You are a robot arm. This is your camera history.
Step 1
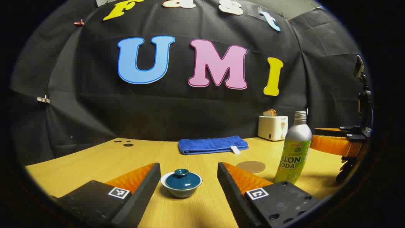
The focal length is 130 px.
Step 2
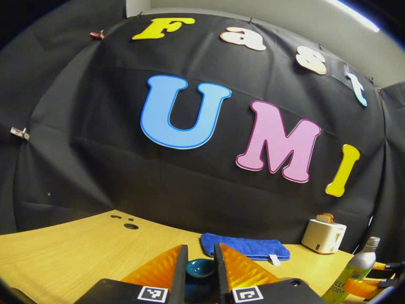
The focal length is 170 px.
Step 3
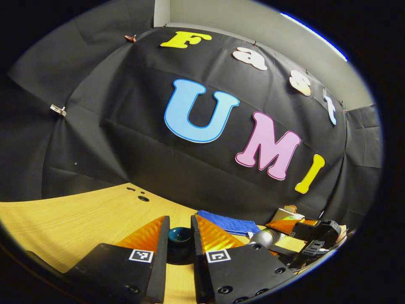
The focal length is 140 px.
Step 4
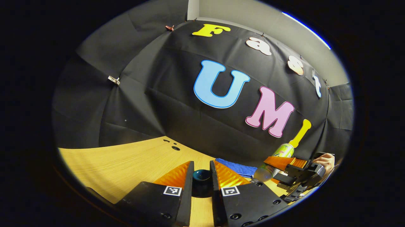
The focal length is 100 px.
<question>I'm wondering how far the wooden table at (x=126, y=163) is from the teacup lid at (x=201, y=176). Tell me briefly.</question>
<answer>Somewhere around 10.4 inches.</answer>
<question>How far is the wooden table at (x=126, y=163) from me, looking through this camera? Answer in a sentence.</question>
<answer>It's roughly 8.2 inches from the lens.</answer>
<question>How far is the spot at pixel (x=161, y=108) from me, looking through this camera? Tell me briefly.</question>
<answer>Maybe 26.8 inches.</answer>
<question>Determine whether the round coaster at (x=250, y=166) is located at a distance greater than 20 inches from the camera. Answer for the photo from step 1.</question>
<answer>no</answer>
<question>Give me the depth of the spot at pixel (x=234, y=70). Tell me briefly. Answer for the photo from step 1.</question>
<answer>Close to 27.0 inches.</answer>
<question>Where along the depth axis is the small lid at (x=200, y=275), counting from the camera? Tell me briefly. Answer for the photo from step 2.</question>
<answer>Looks like 3.4 inches.</answer>
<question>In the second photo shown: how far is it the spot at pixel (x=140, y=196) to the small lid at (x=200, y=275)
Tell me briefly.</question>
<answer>About 24.8 inches.</answer>
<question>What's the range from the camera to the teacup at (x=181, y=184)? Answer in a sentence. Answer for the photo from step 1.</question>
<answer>It's roughly 7.0 inches from the lens.</answer>
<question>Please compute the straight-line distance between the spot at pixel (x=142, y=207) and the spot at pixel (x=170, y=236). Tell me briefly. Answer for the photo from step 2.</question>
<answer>Roughly 8.0 inches in a straight line.</answer>
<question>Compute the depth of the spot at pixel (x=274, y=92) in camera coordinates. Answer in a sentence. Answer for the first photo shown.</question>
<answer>The depth is 29.5 inches.</answer>
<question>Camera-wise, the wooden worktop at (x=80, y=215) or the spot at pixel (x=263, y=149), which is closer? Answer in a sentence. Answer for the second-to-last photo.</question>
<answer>The wooden worktop at (x=80, y=215) is in front.</answer>
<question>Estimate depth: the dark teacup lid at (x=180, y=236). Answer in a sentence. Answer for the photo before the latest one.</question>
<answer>It's about 4.2 inches away.</answer>
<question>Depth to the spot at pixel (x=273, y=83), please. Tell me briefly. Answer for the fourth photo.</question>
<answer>Roughly 24.6 inches.</answer>
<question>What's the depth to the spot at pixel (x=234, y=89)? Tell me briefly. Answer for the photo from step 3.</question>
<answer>About 27.3 inches.</answer>
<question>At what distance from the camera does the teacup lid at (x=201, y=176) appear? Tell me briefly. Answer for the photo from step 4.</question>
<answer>Approximately 4.3 inches.</answer>
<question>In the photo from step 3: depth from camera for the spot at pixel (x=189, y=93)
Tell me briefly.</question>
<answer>25.9 inches.</answer>
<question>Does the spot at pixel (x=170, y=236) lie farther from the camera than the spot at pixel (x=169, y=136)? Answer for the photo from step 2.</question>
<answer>no</answer>
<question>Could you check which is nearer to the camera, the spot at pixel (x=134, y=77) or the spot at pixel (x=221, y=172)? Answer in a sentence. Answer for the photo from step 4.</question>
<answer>That would be the spot at pixel (x=221, y=172).</answer>
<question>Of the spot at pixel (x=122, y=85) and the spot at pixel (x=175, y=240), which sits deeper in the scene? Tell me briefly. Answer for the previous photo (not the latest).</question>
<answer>The spot at pixel (x=122, y=85), by depth.</answer>
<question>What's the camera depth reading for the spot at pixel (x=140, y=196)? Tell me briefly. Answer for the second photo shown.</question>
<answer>Close to 25.6 inches.</answer>
